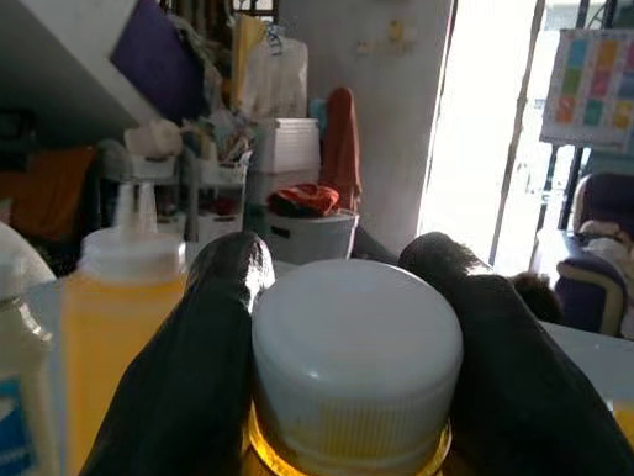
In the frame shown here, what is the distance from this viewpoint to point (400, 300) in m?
0.068

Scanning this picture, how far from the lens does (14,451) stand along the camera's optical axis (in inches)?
9.72

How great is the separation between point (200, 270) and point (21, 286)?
223 millimetres

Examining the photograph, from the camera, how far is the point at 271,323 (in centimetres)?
6.4

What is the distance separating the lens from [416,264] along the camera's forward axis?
8.4cm

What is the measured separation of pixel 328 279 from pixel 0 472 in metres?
0.258

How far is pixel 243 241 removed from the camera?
88 mm

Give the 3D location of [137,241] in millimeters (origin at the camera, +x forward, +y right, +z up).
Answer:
(201, -73, -1)

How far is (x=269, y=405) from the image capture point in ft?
0.206

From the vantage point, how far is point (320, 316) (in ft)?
0.213

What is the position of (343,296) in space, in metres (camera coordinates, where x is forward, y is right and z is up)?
(0.068, 0.004, -0.008)

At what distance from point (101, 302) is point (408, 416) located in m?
0.160

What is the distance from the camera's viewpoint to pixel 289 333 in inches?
2.47

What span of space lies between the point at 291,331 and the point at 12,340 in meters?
0.237

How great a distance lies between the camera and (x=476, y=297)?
7.1 centimetres

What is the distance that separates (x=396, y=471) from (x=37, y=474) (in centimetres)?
27.0

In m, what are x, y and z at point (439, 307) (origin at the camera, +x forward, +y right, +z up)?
(0.068, 0.016, -0.009)
